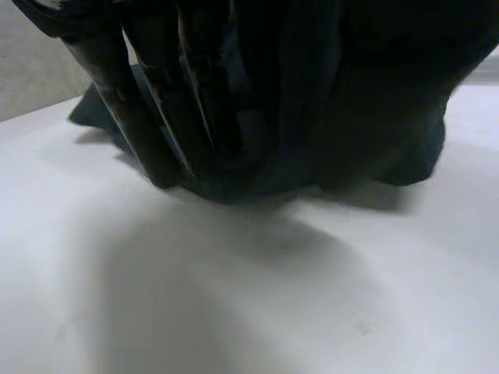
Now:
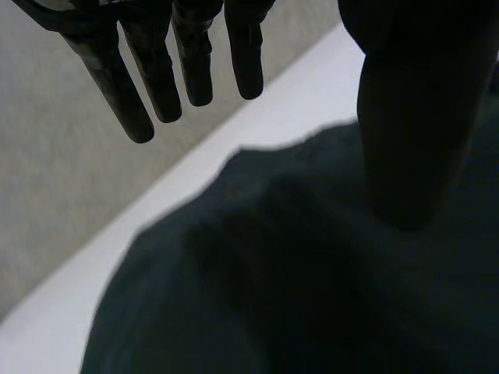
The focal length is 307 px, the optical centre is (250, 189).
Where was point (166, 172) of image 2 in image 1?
[33, 110]
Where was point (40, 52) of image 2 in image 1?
out of view
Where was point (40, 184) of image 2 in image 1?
out of view
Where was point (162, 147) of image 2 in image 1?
[37, 73]
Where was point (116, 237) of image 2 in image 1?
out of view
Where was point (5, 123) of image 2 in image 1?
out of view
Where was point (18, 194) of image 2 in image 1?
out of view
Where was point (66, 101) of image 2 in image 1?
out of view
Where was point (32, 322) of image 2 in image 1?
out of view
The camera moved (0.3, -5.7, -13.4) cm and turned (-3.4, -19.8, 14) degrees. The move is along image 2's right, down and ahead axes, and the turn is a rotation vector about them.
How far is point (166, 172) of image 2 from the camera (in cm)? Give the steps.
Same point in image 1: (33, 110)
Lens distortion: small
Corrected for the turn = (33, 110) rotated by (3.4, 19.8, -14) degrees = (151, 140)
Parallax in y = 140 - 172 = -32 px
Pixels from centre = 140 - 189 = -49 px
Depth = (focal length × move down - pixels from centre × move ahead) / parallax = (307 × (-5.7) - (-49) × (-13.4)) / (-32) = (-1749.9 - 656.6) / (-32) = -2406.5 / (-32) = 75.2 cm
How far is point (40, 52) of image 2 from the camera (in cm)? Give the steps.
Same point in image 1: out of view, so can't triangulate
Depth ≈ 58.0 cm
